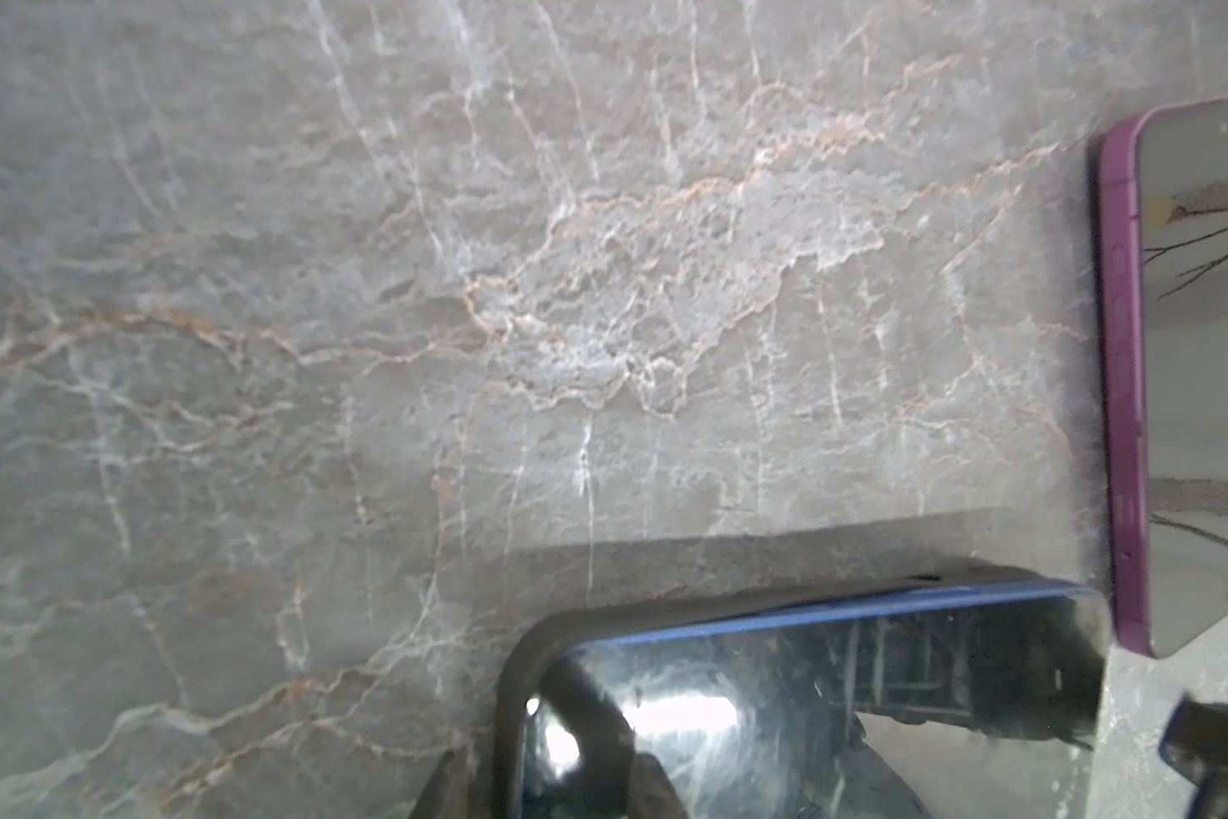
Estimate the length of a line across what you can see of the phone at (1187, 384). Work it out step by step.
Actual span ~ 14.7 cm
Edge pixels: (1184, 105), (1191, 639)
Span in pixels = sqrt((1191 - 1184)**2 + (639 - 105)**2) = 534 px
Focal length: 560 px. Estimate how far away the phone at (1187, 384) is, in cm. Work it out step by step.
Depth = focal length * actual span / span in pixels = 560 * 14.7 / 534 = 15.4 cm
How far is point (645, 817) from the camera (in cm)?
7.9
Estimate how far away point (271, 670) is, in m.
0.09
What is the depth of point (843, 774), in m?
0.11
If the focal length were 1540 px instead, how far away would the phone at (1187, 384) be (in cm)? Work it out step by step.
Depth = focal length * actual span / span in pixels = 1540 * 14.7 / 534 = 42.4 cm
